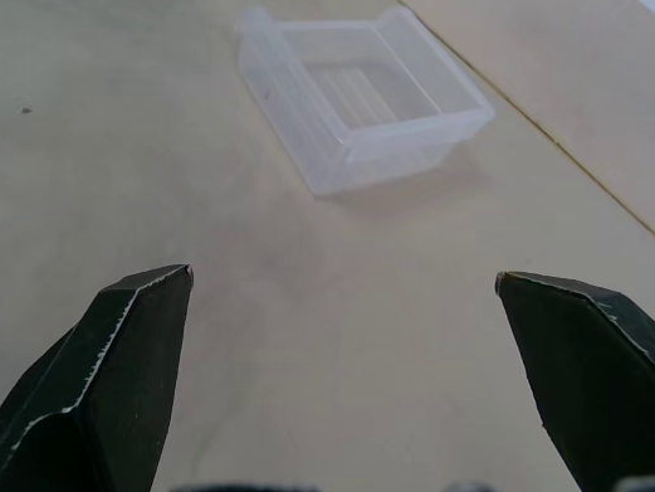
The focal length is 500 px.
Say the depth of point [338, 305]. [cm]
The depth is 19.8 cm.

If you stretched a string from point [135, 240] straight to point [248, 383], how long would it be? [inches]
roughly 2.6 in

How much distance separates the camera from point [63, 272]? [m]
That's 0.162 m.

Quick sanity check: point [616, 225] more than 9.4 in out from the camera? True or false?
True

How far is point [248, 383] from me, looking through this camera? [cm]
15.9 cm from the camera.

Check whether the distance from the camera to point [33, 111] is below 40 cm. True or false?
True

